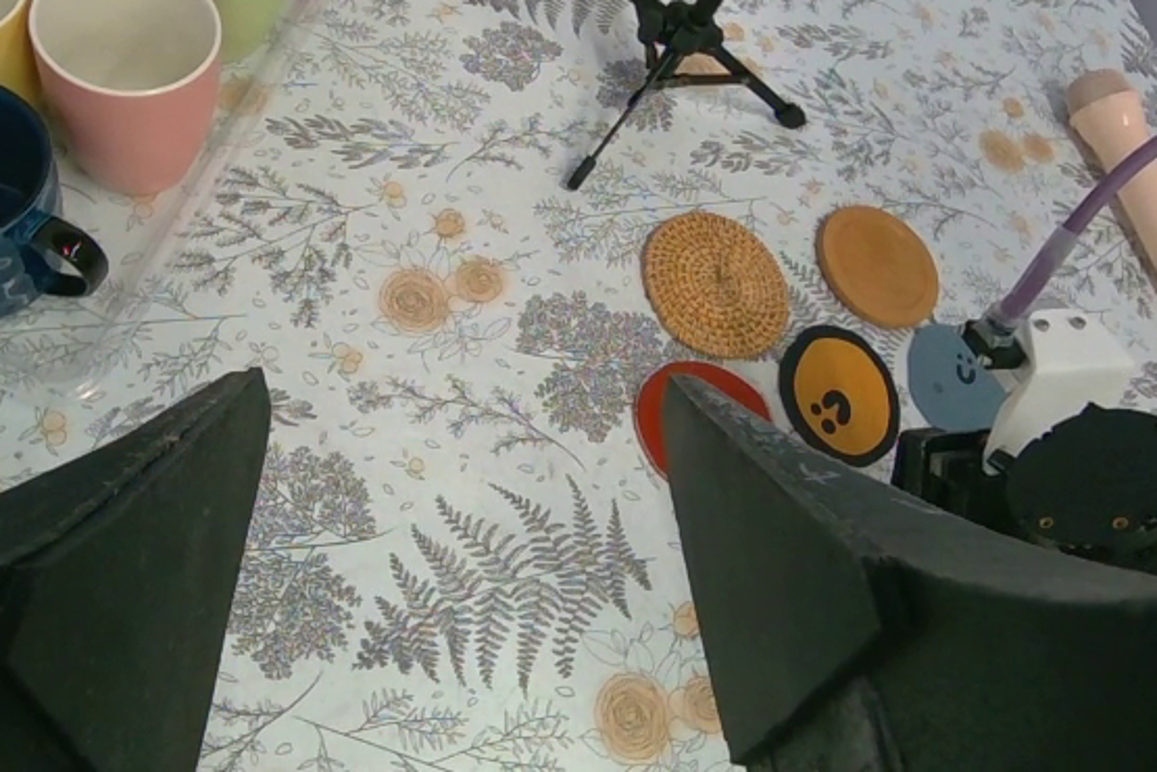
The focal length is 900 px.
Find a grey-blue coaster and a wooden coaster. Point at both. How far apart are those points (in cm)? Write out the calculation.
Grey-blue coaster: at (953, 387), depth ≈ 57.4 cm
Wooden coaster: at (714, 280), depth ≈ 55.7 cm
Offset in the image plane ≈ 17.4 cm
Depth offset = 57.4 - 55.7 = 1.7 cm
Total distance = sqrt(offset in the image plane^2 + depth offset^2) = sqrt(17.4^2 + 1.7^2) = 17.5 cm
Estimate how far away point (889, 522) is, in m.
0.085
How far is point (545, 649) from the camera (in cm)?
43.3
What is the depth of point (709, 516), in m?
0.121
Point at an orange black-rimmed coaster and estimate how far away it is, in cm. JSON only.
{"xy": [837, 384], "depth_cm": 54.8}
